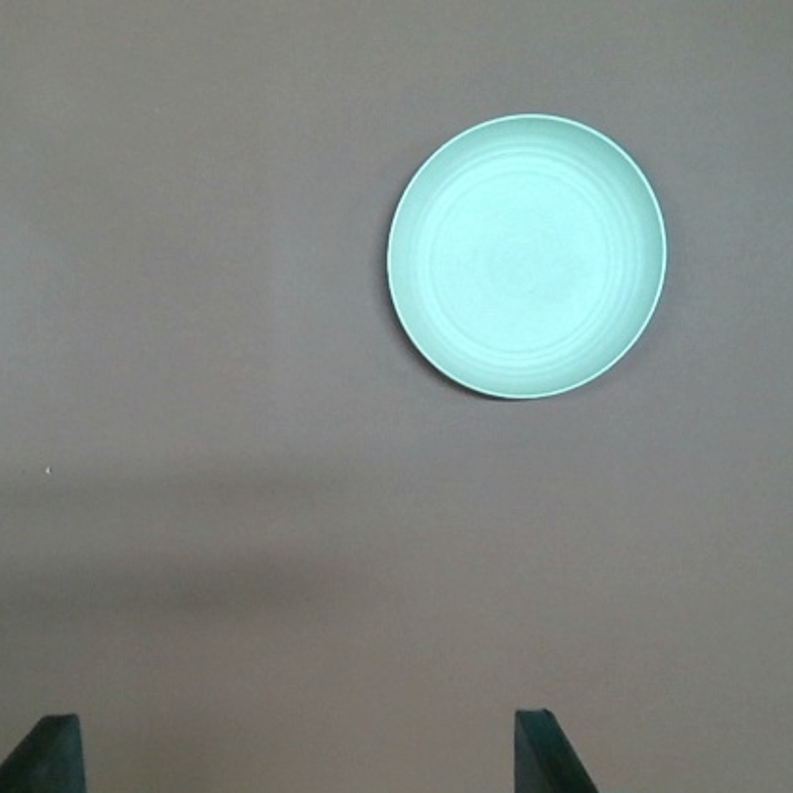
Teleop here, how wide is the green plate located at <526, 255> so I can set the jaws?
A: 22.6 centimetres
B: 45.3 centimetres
A
